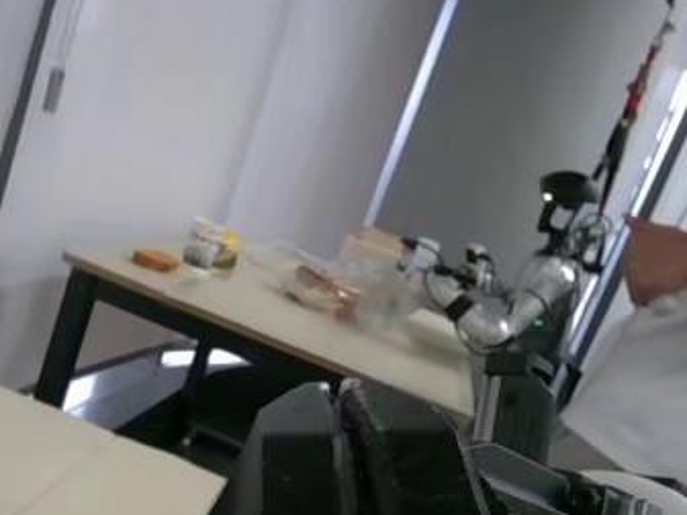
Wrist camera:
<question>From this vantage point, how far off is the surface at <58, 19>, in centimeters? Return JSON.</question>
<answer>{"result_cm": 128.5}</answer>
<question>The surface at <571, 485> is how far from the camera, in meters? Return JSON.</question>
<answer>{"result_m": 0.162}</answer>
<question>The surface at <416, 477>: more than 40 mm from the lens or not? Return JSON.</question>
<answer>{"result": true}</answer>
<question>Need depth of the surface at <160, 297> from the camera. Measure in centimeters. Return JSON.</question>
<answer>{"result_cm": 138.0}</answer>
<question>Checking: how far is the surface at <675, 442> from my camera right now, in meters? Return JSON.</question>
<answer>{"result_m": 1.030}</answer>
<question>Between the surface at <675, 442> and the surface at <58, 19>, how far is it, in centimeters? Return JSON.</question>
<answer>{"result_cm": 109.3}</answer>
